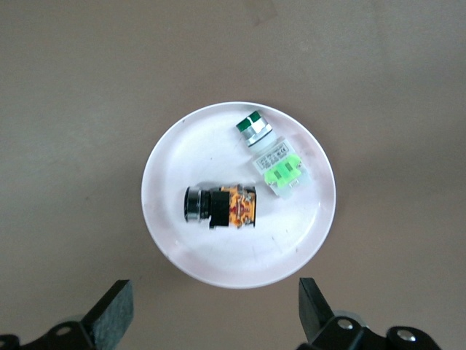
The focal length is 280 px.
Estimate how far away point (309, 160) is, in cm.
26.7
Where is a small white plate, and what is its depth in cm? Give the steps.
Position in the image: (202, 149)
Opposite edges: (141, 195), (335, 195)
Apparent span = 335 - 141 = 194 px
Physical span: about 18.4 cm
Depth = focal length * physical span / apparent span = 280 * 18.4 / 194 = 26.6 cm
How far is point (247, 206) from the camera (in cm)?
26.1
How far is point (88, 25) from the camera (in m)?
0.26
